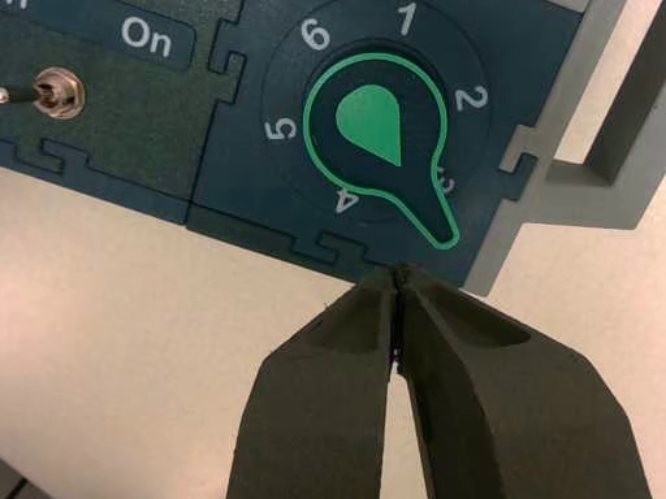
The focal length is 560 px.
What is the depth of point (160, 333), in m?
0.313
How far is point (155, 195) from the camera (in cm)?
19.3
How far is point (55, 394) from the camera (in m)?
0.330
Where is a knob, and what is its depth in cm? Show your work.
Pixel: (380, 139)
Opposite edges: (311, 159), (444, 146)
Apparent size = √((444 − 311)² + (159 − 146)²) = 134 px
Actual size ≈ 3.9 cm
Distance from the camera = focal length × actual size ÷ apparent size = 560 × 3.9 ÷ 134 = 16.3 cm
